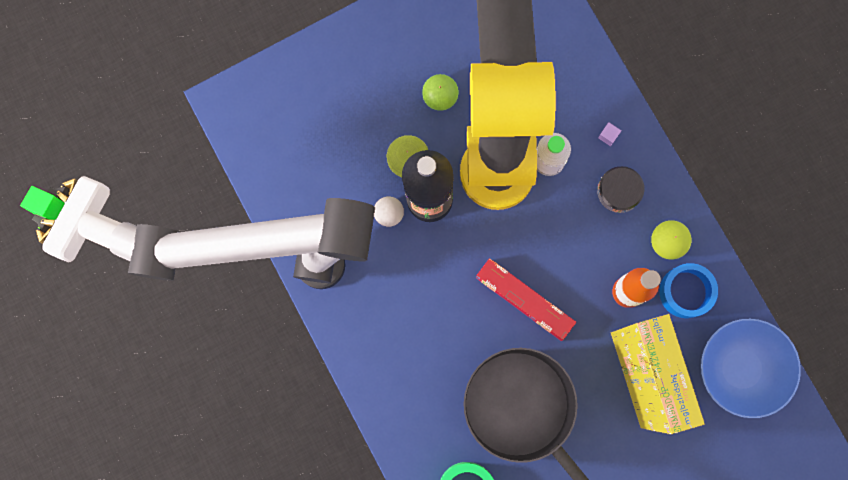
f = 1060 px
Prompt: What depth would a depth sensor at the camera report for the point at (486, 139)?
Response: Roughly 169 centimeters.

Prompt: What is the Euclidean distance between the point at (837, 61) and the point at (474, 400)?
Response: Roughly 156 centimeters.

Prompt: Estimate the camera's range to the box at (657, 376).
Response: Roughly 170 centimeters.

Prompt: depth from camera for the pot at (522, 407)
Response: Roughly 197 centimeters.

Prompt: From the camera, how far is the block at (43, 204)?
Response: Roughly 170 centimeters.

